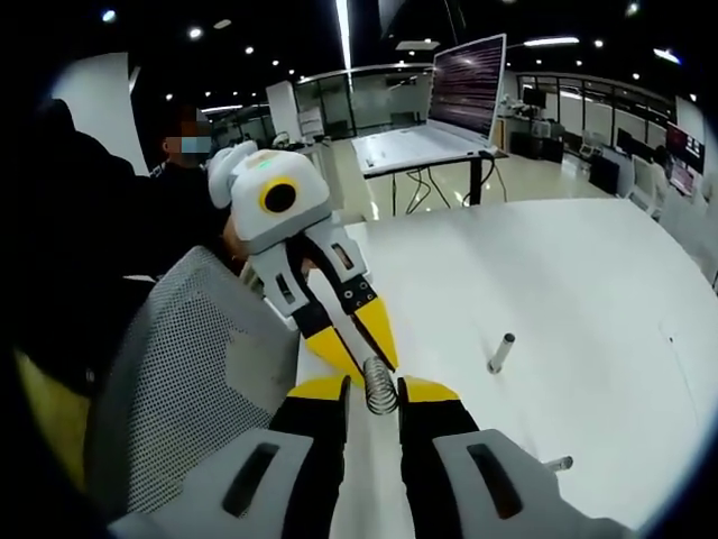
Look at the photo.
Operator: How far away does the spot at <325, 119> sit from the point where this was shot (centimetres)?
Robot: 457.3 cm
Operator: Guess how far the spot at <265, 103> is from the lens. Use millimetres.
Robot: 3949 mm
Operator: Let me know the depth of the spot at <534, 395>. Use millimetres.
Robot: 178 mm
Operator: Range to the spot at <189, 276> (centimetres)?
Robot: 19.1 cm
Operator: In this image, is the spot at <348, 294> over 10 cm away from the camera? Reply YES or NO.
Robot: YES
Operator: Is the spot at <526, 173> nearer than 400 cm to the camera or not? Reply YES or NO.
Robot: YES
